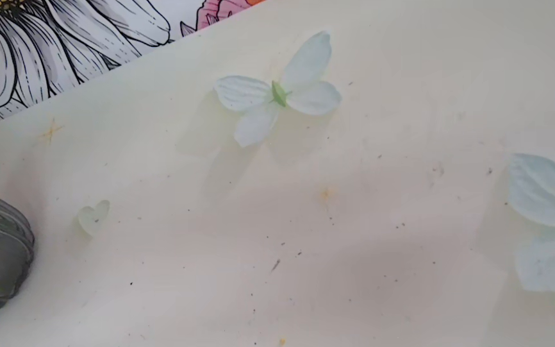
- distance to pixel (x=94, y=45) minus distance to pixel (x=327, y=197): 6 in
- farther target (pixel (x=329, y=295), pixel (x=80, y=294)): pixel (x=80, y=294)
- lens-to-pixel (x=229, y=126) distance: 15 in
- d(pixel (x=94, y=45), pixel (x=329, y=295)): 14 in
- pixel (x=170, y=199) camera depth: 14 in
